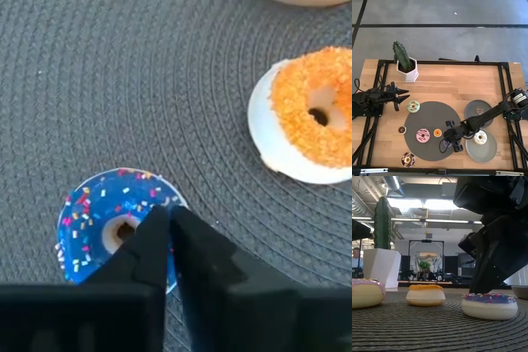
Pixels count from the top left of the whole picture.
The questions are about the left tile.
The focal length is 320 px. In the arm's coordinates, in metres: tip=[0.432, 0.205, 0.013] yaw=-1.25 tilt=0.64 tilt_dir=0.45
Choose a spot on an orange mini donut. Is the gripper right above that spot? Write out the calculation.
Orange mini donut: at (327, 111)
Spot straight below the gripper: (166, 235)
Error right in the image ≈ 0.055 m
Error up in the image ≈ 0.038 m
Image right, in the arm's axes = (cos(yaw), sin(yaw)) = (cos(-1.25), sin(-1.25)) = (0.315, -0.949)
Image up, in the arm's axes = (-sin(yaw), cos(yaw)) = (0.949, 0.315)
Move = error right × image right + error up × image up = 0.055 × (0.315, -0.949) + 0.038 × (0.949, 0.315) = (0.053, -0.040) m
New position = tip + move = (0.432, 0.205) + (0.053, -0.040) = (0.485, 0.165) m
Distance to move = √(0.053² + (-0.040)²) = 0.066 m
Lined up (within 0.02 m)? 0.066 ≥ 0.02, so no
